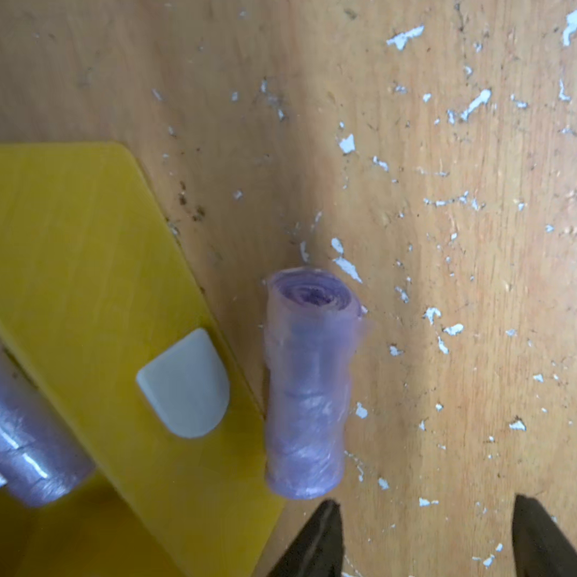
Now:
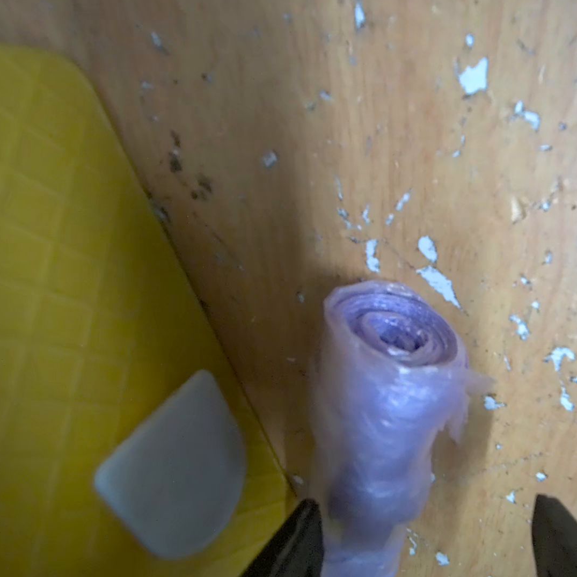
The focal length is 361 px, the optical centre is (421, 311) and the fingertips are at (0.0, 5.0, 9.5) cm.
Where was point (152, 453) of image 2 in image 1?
[169, 372]
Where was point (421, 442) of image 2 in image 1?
[335, 367]
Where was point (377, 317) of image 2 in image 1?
[302, 287]
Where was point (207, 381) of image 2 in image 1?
[203, 335]
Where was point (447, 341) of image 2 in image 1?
[346, 299]
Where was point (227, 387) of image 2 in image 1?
[216, 340]
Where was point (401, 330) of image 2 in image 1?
[317, 294]
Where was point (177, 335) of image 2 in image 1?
[183, 305]
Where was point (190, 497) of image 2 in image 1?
[190, 400]
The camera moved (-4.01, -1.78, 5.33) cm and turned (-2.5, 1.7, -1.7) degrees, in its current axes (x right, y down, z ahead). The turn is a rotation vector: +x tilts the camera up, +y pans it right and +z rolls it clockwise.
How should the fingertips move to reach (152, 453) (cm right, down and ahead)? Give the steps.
Match in image 1: (169, 372)
Lens distortion: small
Corrected for the turn = (169, 372) rotated by (2.5, -1.7, 1.7) degrees = (153, 349)
Disparity in y = 349 - 453 = -104 px
Pixels from centre = 349 - 311 = 38 px
Depth = (focal length * move down - pixels from centre * move ahead) / disparity = (361 * (-1.78) - 38 * 5.33) / (-104) = (-642.58 - 202.54) / (-104) = -845.12 / (-104) = 8.1 cm
Right of the camera ~ -6.1 cm
Down from the camera ~ 3.0 cm
From the fingertips = (right, down, depth) - fingertips = (-6.1, 3.0, 8.1) - (0.0, 5.0, 9.5) = (-6.1, -2.0, -1.4) cm
Between the fingers? no
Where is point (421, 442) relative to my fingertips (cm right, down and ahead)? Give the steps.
Match in image 1: (335, 367)
Lens distortion: small
Corrected for the turn = (335, 367) rotated by (2.5, -1.7, 1.7) degrees = (323, 349)
Disparity in x = 323 - 421 = -98 px
Pixels from centre = 323 - 421 = -98 px
Depth = (focal length * move right - pixels from centre * move ahead) / disparity = (361 * (-4.01) - (-98) * 5.33) / (-98) = (-1447.61 - (-522.34)) / (-98) = -925.27 / (-98) = 9.4 cm
Right of the camera ~ 0.0 cm
Down from the camera ~ 3.2 cm
From the fingertips = (right, down, depth) - fingertips = (0.0, 3.2, 9.4) - (0.0, 5.0, 9.5) = (0.0, -1.8, -0.1) cm
Between the fingers? maybe
